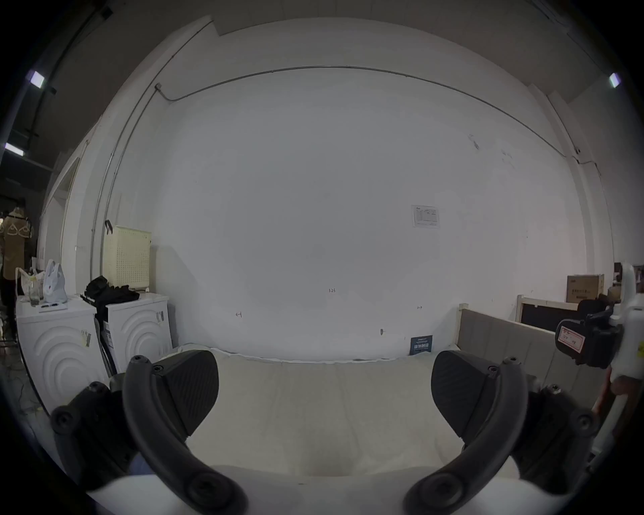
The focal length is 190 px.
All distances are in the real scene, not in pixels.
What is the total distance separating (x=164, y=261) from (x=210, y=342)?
784 millimetres

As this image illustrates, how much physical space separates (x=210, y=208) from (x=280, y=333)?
3.452ft

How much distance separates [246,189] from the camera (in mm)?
1263

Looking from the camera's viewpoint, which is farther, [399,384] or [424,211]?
[424,211]

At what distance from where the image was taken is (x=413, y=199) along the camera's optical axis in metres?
1.242

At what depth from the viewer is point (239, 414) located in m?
0.541

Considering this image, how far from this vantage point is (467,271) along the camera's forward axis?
3.954 feet

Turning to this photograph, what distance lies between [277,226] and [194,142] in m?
1.237

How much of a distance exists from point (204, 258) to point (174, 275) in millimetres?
364

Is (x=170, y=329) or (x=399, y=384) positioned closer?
(x=399, y=384)

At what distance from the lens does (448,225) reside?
1229mm

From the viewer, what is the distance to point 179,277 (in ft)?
4.122

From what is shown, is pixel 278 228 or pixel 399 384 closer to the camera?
pixel 399 384

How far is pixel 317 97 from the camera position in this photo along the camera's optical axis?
1.294m

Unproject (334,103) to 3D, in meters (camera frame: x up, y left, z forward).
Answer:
(1.325, -0.102, 1.289)

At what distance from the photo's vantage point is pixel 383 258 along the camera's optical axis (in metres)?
1.223

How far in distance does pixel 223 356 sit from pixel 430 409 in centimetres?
119.6

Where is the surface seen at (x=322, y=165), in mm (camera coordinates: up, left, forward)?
(659, -3, 1260)

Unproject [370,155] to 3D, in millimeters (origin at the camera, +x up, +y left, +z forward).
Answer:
(769, -360, 1262)

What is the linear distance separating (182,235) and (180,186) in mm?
449

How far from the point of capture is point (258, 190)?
1260 mm
